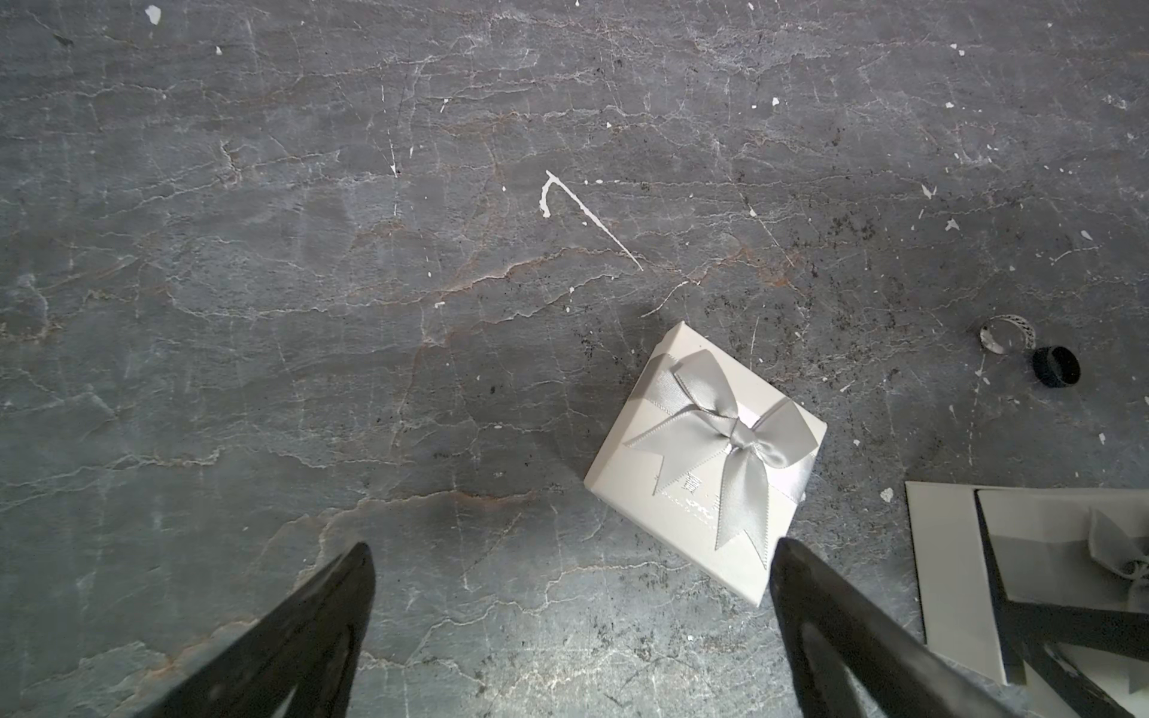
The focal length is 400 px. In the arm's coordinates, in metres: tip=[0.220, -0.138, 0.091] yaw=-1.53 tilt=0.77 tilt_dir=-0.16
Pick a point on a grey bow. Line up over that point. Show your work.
Grey bow: at (692, 392)
Going straight down, the gripper lands at: (537, 524)
Error right in the picture ≈ 0.056 m
Error up in the picture ≈ 0.048 m
Picture right, in the arm's axes = (cos(yaw), sin(yaw)) = (cos(-1.53), sin(-1.53)) = (0.041, -0.999)
Picture up, in the arm's axes = (-sin(yaw), cos(yaw)) = (0.999, 0.041)
Move = error right × picture right + error up × picture up = 0.056 × (0.041, -0.999) + 0.048 × (0.999, 0.041) = (0.050, -0.054) m
Target = tip + move = (0.220, -0.138) + (0.050, -0.054) = (0.270, -0.192) m
Length of the move = √(0.050² + (-0.054)²) = 0.074 m
Lined up before moving (within 0.02 m)? 0.074 ≥ 0.02, so no
